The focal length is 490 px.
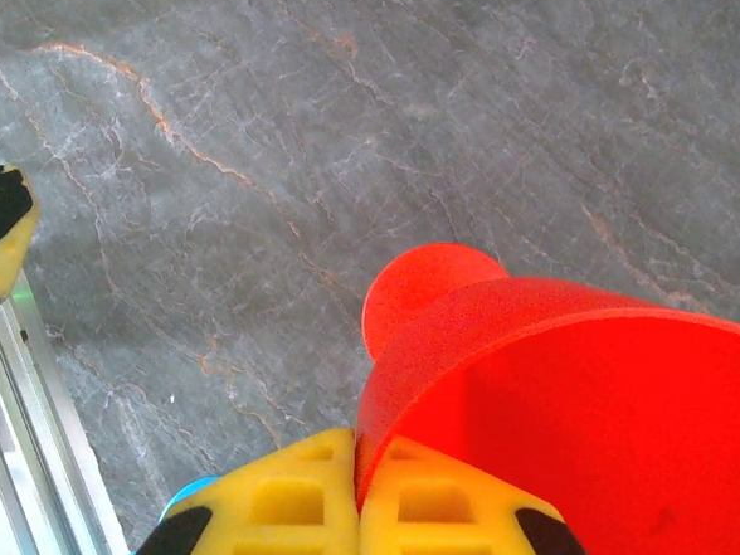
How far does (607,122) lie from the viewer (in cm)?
38.5

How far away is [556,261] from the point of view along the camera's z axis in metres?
0.367

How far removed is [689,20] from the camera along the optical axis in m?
0.405

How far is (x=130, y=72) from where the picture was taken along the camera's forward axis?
0.349m

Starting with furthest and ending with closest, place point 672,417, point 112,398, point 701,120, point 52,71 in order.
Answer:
point 701,120
point 52,71
point 112,398
point 672,417

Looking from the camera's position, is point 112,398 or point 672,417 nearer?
point 672,417

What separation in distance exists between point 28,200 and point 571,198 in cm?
34.9

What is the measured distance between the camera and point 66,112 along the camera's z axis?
1.116 feet

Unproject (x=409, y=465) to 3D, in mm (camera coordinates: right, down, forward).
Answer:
(6, 29, 76)

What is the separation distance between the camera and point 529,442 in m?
0.134

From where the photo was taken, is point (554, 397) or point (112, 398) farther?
point (112, 398)

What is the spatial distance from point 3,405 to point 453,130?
364 mm

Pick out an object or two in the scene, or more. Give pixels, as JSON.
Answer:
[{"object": "red wine glass", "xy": [584, 398]}]

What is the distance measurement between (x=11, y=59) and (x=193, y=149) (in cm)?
14.4

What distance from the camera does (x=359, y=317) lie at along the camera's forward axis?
345 mm

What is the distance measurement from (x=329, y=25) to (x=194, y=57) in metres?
0.103

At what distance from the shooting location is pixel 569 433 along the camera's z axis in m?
0.132

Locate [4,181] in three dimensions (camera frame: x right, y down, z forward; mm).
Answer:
(-97, -25, 127)
